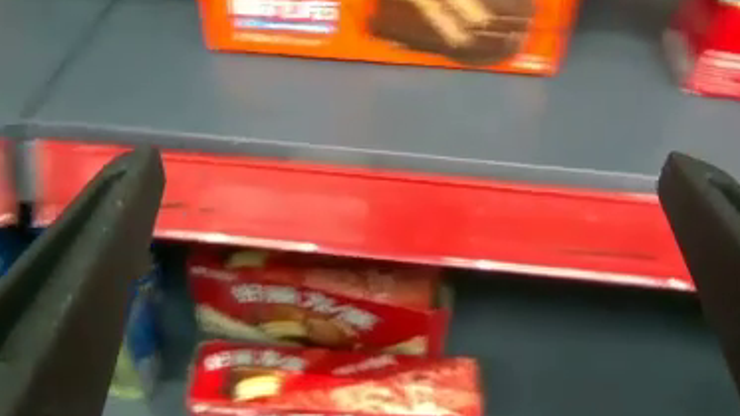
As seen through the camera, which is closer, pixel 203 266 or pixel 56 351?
pixel 56 351

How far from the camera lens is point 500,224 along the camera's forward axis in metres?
0.296

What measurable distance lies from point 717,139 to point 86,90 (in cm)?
30.8

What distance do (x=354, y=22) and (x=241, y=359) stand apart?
0.345m

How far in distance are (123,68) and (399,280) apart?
1.145 ft

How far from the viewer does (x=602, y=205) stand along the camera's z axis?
289 millimetres

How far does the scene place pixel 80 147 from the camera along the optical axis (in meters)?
0.294

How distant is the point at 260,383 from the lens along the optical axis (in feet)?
1.825

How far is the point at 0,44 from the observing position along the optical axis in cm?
34.7

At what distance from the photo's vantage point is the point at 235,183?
296 millimetres

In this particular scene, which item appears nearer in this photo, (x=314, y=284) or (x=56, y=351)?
(x=56, y=351)

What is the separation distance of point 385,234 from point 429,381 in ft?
0.971

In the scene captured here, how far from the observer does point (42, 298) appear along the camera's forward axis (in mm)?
89

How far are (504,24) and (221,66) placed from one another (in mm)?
146

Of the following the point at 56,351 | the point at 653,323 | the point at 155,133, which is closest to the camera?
the point at 56,351

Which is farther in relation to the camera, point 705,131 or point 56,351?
point 705,131

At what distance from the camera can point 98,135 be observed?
0.301m

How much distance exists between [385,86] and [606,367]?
1.657 feet

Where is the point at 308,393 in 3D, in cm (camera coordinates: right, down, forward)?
(-5.1, 15.4, 55.2)

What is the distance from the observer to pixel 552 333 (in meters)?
0.727

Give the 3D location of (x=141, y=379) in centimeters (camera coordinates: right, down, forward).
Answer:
(-21.9, 16.5, 63.8)

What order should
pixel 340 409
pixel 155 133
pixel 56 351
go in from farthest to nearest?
pixel 340 409
pixel 155 133
pixel 56 351

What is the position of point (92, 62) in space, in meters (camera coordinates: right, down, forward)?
(-0.143, -0.076, 0.337)
